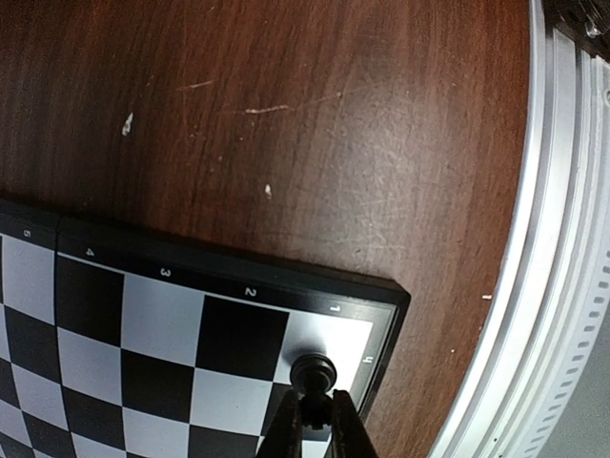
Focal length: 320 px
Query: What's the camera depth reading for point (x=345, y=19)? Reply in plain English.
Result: I'd say 113 mm.
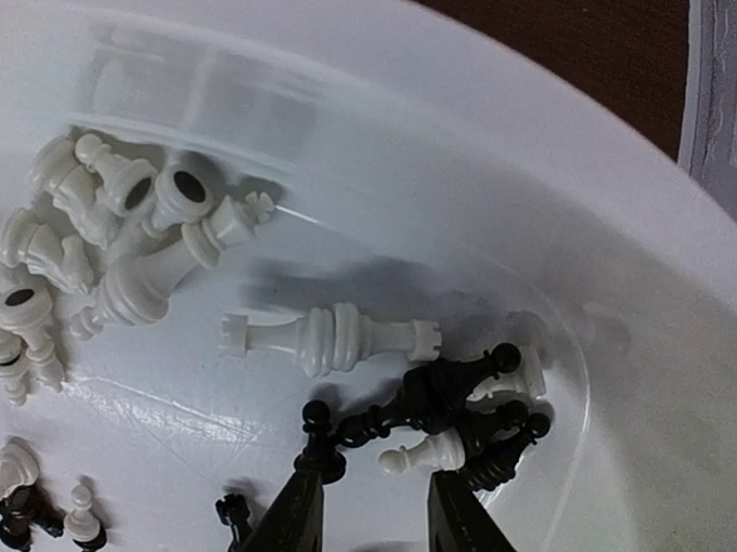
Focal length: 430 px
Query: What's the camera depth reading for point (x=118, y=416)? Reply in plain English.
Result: I'd say 121 mm.
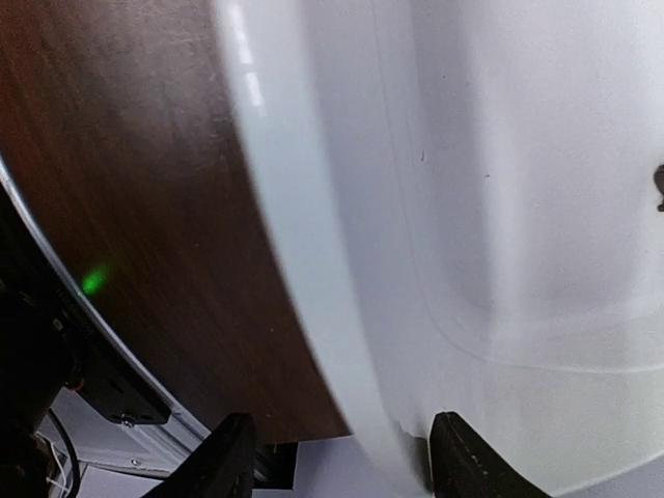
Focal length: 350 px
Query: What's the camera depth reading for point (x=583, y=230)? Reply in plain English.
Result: I'd say 118 mm.
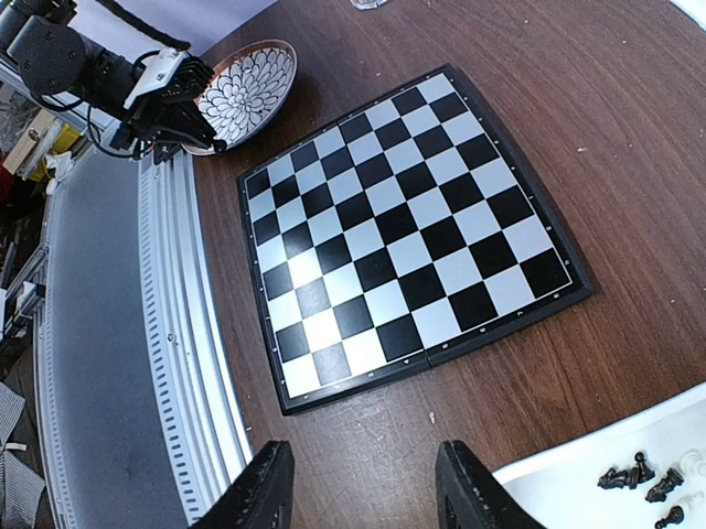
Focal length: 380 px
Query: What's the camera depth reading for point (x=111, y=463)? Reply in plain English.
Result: I'd say 399 mm.
